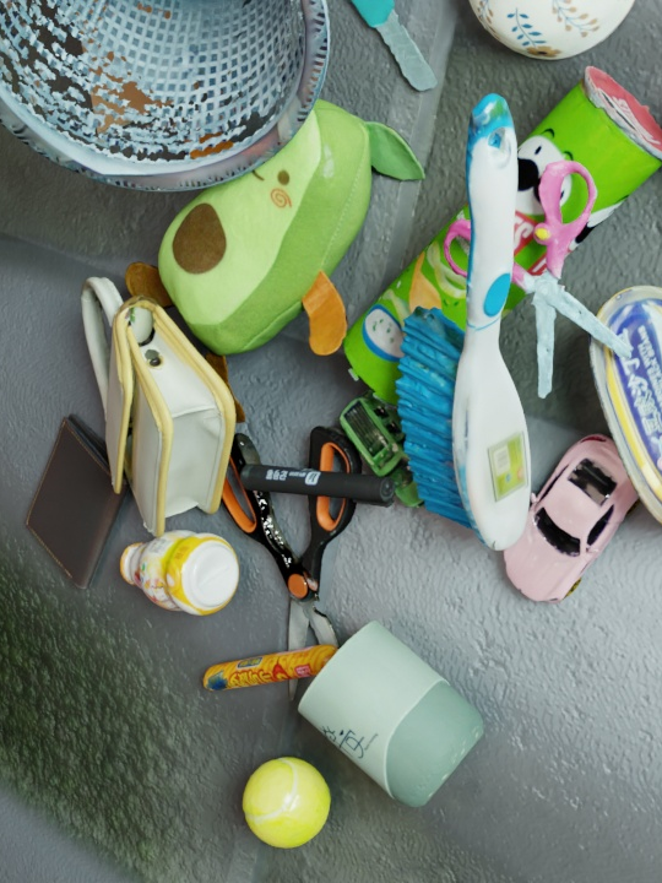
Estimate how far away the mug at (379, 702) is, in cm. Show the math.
Edges: (330, 657), (454, 771)
Physical size ≈ 11.6 cm
Size in pixels = √((454 − 330)² + (771 − 657)²) = 168 px
Focal length ≈ 1120 px
Distance = focal length × physical size / size in pixels = 1120 × 11.6 / 168 = 77.3 cm
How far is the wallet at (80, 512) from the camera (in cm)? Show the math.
Edges: (70, 414), (85, 587)
Physical size ≈ 15.0 cm
Size in pixels = √((85 − 70)² + (587 − 414)²) = 174 px
Distance = focal length × physical size / size in pixels = 1120 × 15.0 / 174 = 96.6 cm
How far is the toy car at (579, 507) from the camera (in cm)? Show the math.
Edges: (615, 444), (516, 589)
Physical size ≈ 11.0 cm
Size in pixels = √((615 − 516)² + (589 − 444)²) = 176 px
Distance = focal length × physical size / size in pixels = 1120 × 11.0 / 176 = 70.0 cm
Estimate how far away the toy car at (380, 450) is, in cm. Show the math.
Edges: (350, 402), (421, 505)
Physical size ≈ 8.6 cm
Size in pixels = √((421 − 350)² + (505 − 402)²) = 125 px
Distance = focal length × physical size / size in pixels = 1120 × 8.6 / 125 = 77.1 cm
